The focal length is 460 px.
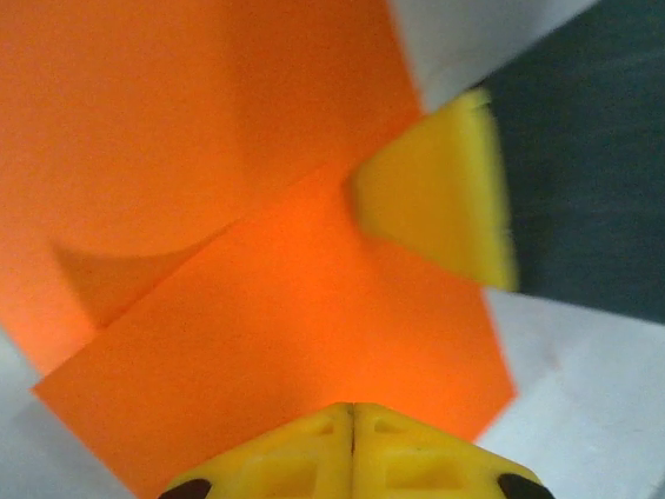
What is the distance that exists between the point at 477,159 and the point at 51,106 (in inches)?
2.74

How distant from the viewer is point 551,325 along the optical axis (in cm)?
16.0

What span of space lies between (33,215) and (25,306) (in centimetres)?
1.5

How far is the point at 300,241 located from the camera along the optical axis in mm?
104

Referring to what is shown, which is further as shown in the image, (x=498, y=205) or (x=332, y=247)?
(x=332, y=247)

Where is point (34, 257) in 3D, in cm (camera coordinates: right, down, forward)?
(-4.9, 0.1, 7.7)

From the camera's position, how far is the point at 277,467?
0.236 ft

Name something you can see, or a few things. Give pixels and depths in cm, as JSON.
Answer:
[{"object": "table", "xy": [580, 385], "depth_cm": 17.6}, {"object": "paper", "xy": [265, 339], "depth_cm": 10.1}]

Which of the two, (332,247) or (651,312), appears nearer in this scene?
(651,312)

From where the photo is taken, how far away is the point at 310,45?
9.9cm

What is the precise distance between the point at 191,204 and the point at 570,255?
0.224 ft

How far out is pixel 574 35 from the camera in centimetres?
6.6

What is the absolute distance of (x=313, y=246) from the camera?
105 mm

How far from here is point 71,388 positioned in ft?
0.270

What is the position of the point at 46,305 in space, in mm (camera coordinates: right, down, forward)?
(-48, 9, 79)

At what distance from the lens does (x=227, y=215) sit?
9.4 cm

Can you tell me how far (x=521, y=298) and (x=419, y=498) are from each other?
0.347ft
